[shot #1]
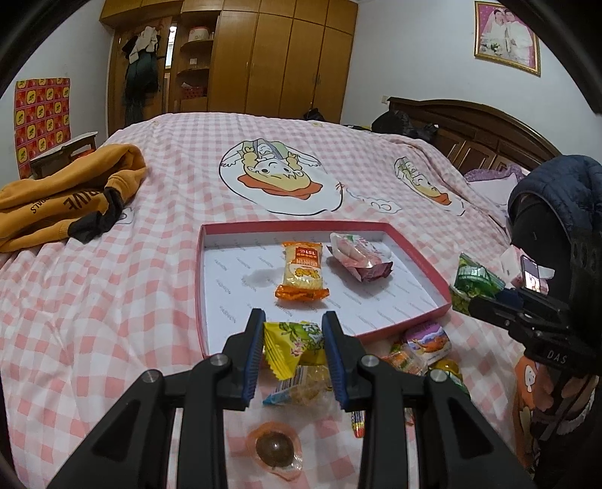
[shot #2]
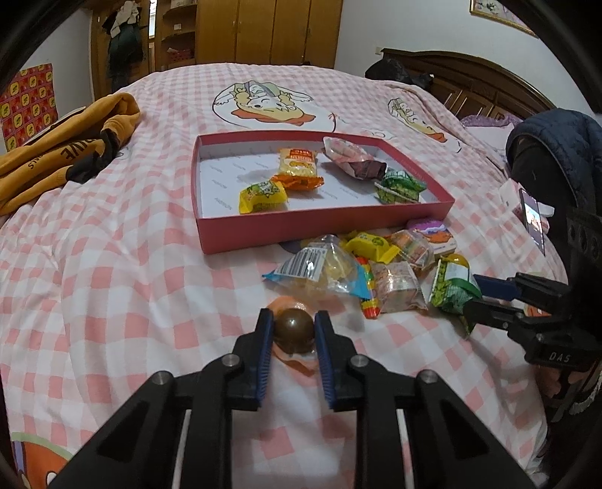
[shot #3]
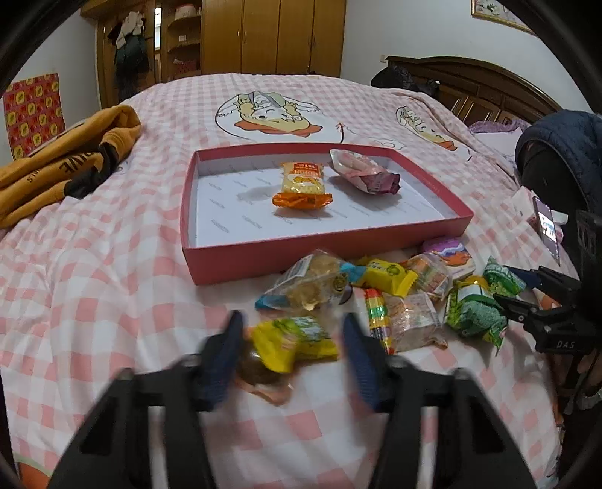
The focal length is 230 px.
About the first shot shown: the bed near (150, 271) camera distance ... 21.4 centimetres.
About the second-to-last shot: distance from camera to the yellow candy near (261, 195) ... 18.9 centimetres.
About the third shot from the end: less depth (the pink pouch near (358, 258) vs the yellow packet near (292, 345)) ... The yellow packet.
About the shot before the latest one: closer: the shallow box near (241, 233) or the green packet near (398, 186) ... The shallow box.
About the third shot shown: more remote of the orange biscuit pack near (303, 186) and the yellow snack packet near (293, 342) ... The orange biscuit pack.
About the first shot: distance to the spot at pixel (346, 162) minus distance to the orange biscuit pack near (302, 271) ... 40.8 centimetres.
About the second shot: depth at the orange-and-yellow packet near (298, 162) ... 22.7 centimetres.
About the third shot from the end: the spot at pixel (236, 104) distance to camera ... 209.6 centimetres.
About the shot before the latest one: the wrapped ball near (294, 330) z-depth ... 11.7 centimetres.
